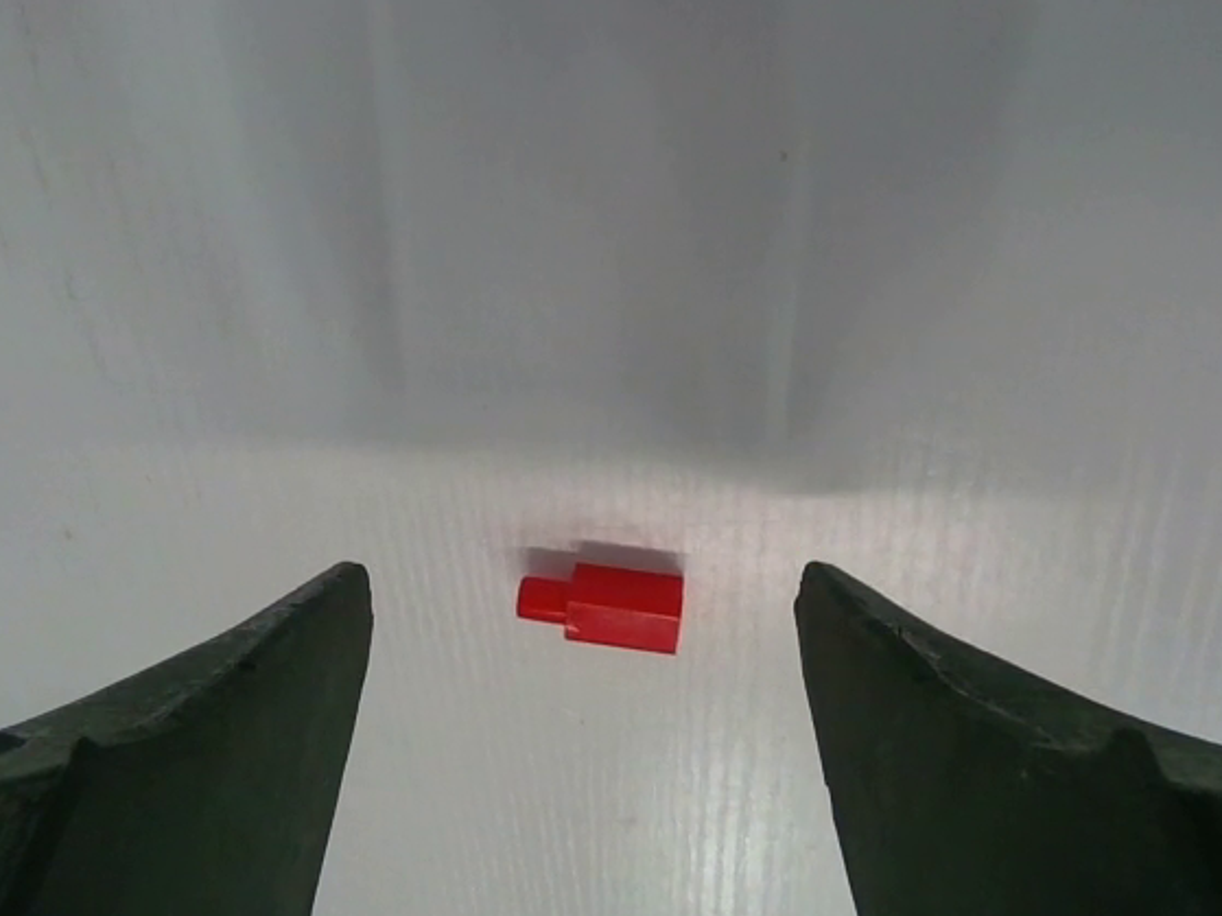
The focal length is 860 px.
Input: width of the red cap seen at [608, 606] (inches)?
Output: 0.6 in
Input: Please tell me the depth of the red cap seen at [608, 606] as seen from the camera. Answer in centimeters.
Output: 17.4 cm
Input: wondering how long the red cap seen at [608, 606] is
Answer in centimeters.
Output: 3.4 cm
